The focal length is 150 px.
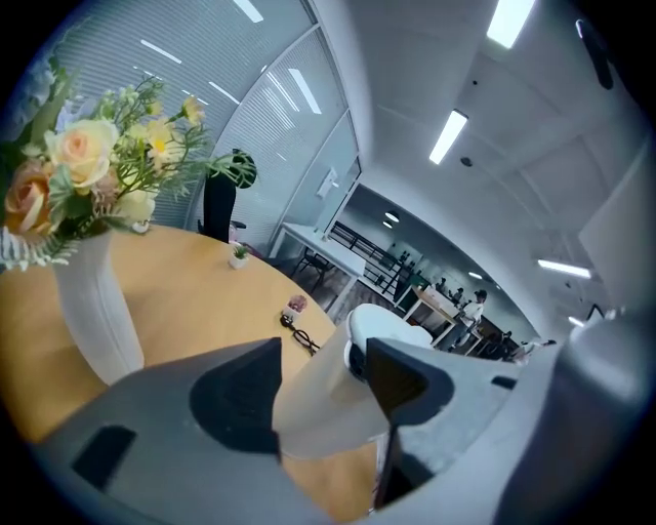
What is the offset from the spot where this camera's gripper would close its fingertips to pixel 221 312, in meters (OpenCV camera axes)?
(-0.273, 0.075, 0.227)

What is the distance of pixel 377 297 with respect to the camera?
343.3 centimetres

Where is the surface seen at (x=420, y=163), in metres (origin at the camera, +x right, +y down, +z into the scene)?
(2.157, -2.257, 2.871)

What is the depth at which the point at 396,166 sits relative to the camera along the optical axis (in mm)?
3090

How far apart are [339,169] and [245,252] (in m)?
2.335

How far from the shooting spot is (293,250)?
2657 mm

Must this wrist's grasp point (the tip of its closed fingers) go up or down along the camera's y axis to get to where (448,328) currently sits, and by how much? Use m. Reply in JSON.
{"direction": "down", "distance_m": 1.213}

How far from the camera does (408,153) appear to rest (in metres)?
2.868

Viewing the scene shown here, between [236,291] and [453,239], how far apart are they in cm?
414.7

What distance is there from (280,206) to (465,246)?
13.142 ft

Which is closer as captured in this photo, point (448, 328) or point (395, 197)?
point (448, 328)

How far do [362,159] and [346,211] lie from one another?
2163 millimetres

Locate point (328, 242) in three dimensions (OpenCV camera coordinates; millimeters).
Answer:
(22, -240, 1906)

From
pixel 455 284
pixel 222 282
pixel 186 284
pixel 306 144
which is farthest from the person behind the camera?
pixel 455 284

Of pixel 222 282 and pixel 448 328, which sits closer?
pixel 222 282

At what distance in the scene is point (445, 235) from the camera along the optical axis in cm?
302.8

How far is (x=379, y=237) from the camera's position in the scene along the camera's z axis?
4.580m

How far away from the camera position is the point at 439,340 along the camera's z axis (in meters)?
2.442

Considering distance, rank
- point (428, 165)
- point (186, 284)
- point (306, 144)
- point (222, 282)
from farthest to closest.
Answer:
point (428, 165), point (306, 144), point (222, 282), point (186, 284)

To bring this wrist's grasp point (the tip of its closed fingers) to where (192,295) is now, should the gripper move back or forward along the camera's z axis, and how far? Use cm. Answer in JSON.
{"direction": "forward", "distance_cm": 20.4}

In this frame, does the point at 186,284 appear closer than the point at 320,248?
Yes

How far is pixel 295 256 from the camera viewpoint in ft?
9.529

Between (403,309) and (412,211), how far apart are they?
2277 millimetres

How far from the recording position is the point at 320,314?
22.84 inches

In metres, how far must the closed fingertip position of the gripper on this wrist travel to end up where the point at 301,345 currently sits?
0.348

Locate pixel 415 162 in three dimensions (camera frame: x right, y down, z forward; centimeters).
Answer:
(205.4, -229.7, 292.0)

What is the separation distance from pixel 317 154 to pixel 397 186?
7.932 feet
